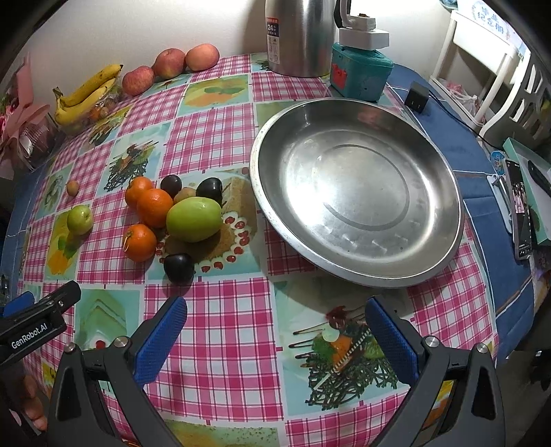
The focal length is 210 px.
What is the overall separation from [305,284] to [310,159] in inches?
5.35

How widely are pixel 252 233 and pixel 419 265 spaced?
155 mm

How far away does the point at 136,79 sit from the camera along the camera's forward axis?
0.286 meters

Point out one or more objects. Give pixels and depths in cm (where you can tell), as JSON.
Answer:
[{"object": "teal box", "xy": [360, 72], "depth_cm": 21.2}, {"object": "phone", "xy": [521, 209]}, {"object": "large steel plate", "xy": [434, 240], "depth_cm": 17.1}, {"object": "big green fruit", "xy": [193, 219], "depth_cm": 16.3}]

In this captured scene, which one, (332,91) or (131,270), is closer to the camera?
(131,270)

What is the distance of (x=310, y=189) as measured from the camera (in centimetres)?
20.7

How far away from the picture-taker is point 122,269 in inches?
7.16

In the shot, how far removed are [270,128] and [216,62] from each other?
0.318 metres

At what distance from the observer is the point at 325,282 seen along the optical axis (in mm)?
171

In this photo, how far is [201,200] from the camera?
0.170 meters

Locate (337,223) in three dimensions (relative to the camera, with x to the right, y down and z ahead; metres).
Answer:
(0.059, -0.012, 0.193)

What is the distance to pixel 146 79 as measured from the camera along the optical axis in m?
0.301

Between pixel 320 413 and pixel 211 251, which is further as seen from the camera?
pixel 211 251

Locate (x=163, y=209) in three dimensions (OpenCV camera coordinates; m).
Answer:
(-0.103, -0.025, 0.175)

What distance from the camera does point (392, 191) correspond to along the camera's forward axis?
0.206 m

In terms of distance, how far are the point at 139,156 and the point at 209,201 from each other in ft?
0.563

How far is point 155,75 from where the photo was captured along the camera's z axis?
1.050ft
